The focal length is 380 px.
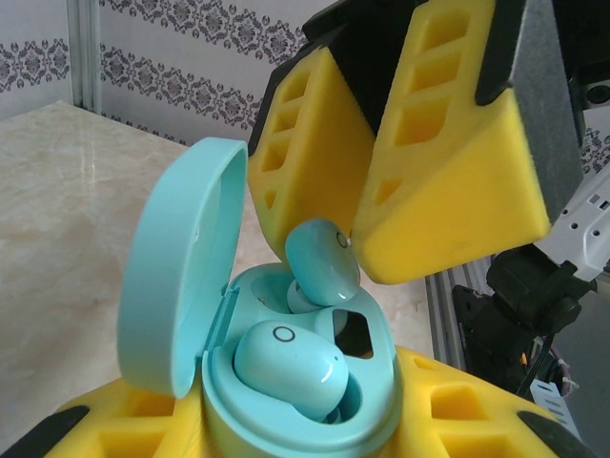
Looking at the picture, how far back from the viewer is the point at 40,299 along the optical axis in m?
0.353

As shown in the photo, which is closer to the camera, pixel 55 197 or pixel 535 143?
pixel 535 143

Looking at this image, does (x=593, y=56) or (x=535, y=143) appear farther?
(x=593, y=56)

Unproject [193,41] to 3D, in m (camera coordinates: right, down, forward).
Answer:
(-0.187, -0.339, 0.663)

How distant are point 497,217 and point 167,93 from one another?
0.761 meters

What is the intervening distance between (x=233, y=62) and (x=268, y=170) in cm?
63.5

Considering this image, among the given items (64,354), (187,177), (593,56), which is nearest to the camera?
(187,177)

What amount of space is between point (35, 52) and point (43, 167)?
248 mm

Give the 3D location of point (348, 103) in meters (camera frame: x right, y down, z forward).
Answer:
(0.015, -0.040, 0.116)

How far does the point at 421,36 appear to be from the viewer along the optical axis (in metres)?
0.084

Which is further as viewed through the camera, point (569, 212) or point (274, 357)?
point (569, 212)

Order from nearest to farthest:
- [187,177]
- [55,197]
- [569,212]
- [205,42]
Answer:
[187,177] < [569,212] < [55,197] < [205,42]

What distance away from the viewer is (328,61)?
0.110 meters

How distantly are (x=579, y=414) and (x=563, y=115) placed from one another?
487mm

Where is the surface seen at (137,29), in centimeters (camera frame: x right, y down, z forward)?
(-29.2, -36.8, 67.3)

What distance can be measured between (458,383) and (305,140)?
0.223ft

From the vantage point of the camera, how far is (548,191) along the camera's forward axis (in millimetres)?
78

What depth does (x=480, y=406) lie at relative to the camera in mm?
65

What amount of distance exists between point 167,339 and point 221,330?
0.074 ft

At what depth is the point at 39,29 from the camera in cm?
61.2

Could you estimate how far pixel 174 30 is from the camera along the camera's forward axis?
660 mm

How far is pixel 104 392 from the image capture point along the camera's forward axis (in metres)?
0.067

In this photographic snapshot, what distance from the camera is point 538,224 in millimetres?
76
